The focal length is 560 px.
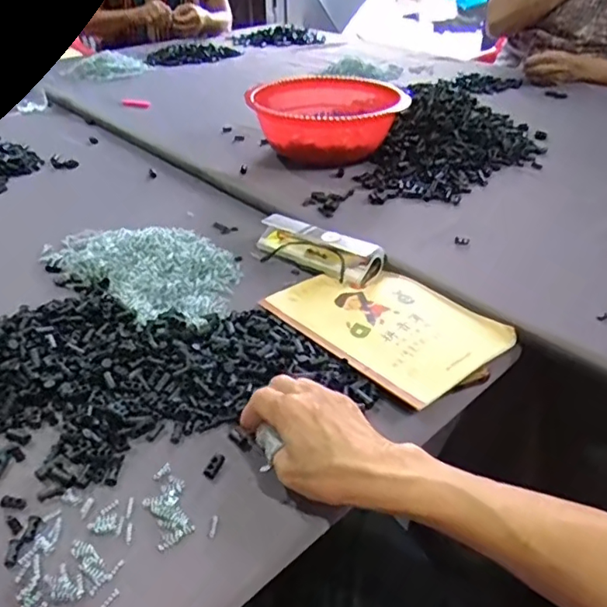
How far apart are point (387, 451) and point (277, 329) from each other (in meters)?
0.212

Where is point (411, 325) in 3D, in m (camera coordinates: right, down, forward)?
(0.104, 0.021, 0.540)

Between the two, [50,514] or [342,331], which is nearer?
[50,514]

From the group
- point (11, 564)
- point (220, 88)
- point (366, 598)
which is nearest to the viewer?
point (11, 564)

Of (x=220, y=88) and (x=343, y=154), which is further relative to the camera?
(x=220, y=88)

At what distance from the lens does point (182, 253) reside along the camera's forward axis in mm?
643

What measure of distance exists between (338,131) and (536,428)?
0.507 metres

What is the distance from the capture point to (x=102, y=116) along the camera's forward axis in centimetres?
113.9

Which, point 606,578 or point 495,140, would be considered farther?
point 495,140

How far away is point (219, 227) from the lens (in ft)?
2.418

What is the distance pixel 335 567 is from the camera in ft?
1.547

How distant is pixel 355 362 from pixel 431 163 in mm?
446

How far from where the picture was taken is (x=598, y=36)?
1431mm

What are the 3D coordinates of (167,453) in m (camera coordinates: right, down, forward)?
(-0.104, 0.115, 0.430)

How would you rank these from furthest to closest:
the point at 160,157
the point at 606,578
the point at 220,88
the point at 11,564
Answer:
the point at 220,88, the point at 160,157, the point at 11,564, the point at 606,578

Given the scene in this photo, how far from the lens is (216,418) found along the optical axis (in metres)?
0.455

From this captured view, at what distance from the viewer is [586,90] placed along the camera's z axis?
3.933ft

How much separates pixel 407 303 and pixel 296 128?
35.7 cm

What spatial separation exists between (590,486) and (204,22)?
1.657 meters

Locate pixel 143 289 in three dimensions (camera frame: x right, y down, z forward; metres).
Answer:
(-0.169, -0.015, 0.597)

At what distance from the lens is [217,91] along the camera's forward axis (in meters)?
1.215

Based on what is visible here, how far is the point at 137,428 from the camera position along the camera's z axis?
44.6 cm

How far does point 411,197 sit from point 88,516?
0.564 metres
